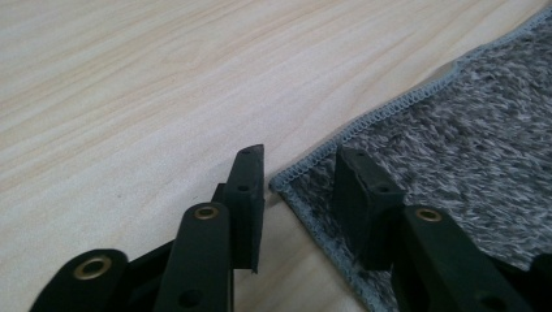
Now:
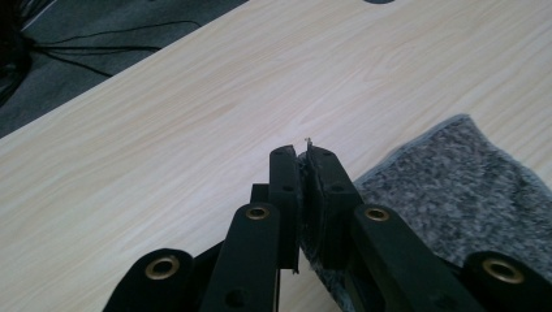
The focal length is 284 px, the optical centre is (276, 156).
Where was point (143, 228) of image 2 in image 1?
[4, 132]
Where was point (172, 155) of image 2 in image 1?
[77, 18]
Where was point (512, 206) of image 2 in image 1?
out of view
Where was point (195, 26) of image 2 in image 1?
out of view
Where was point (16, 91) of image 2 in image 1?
out of view
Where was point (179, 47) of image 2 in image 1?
out of view
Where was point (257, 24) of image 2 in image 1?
out of view
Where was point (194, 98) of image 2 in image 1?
out of view
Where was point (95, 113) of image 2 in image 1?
out of view
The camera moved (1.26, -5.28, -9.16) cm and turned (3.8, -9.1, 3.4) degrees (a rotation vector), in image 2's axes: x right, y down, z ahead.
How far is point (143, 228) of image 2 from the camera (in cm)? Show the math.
Match in image 1: (4, 132)
Lens distortion: small
With the camera's turn undone = (4, 132) rotated by (-3.8, 9.1, -3.4) degrees = (80, 166)
Parallax in x = 80 - 143 = -63 px
Pixels from centre = 80 - 276 = -196 px
Depth = (focal length * move right - pixels from centre * move ahead) / parallax = (284 * 1.26 - (-196) * (-9.16)) / (-63) = (357.84 - 1795.36) / (-63) = -1437.52 / (-63) = 22.8 cm
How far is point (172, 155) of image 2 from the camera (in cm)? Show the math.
Match in image 1: (77, 18)
Lens distortion: small
With the camera's turn undone = (77, 18) rotated by (-3.8, 9.1, -3.4) degrees = (136, 61)
Parallax in y = 61 - 155 = -94 px
Pixels from centre = 61 - 156 = -95 px
Depth = (focal length * move down - pixels from centre * move ahead) / parallax = (284 * (-5.28) - (-95) * (-9.16)) / (-94) = (-1499.52 - 870.2) / (-94) = -2369.72 / (-94) = 25.2 cm
